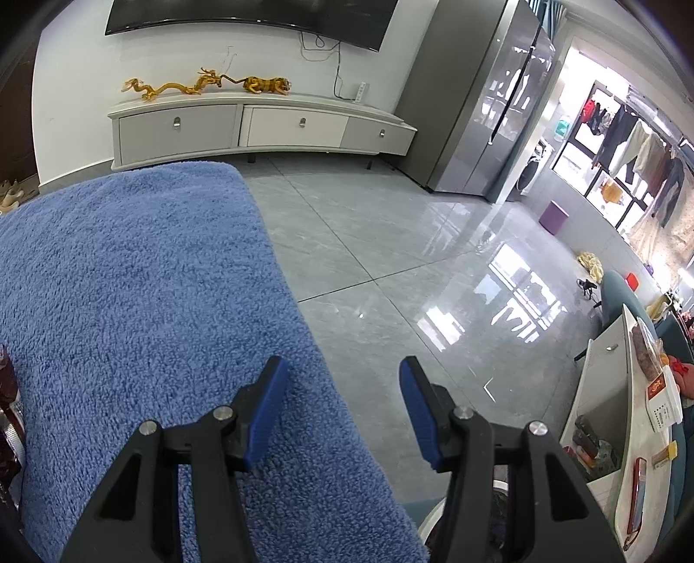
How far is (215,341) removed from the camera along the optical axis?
123 millimetres

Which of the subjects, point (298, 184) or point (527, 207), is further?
point (527, 207)

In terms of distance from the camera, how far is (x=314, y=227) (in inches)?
40.34

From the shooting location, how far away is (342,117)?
4.085ft

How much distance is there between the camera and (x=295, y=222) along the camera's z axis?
3.318 ft

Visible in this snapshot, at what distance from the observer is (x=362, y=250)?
39.66 inches

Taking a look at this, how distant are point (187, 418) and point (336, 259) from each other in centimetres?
85.3

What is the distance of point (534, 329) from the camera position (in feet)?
3.379

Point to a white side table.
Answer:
(614, 410)

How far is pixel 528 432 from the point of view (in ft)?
0.199

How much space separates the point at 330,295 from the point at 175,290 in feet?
2.214

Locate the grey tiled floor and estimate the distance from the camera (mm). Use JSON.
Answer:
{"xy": [390, 260], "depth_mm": 1020}

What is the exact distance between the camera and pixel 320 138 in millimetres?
1289

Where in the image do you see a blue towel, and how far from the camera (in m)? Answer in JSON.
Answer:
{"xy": [130, 282], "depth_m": 0.125}

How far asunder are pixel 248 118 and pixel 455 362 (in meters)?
1.323

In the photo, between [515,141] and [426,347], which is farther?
[515,141]

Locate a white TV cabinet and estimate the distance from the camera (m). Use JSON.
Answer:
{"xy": [261, 126], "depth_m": 1.063}

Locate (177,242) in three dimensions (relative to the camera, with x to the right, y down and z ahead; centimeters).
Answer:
(-11.4, -3.4, 15.6)

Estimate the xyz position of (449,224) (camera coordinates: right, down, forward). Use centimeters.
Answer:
(63.9, -40.6, 146.6)

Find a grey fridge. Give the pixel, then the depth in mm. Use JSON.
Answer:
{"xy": [490, 99], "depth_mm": 1167}

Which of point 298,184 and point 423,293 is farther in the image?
point 298,184

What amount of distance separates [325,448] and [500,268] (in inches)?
59.79
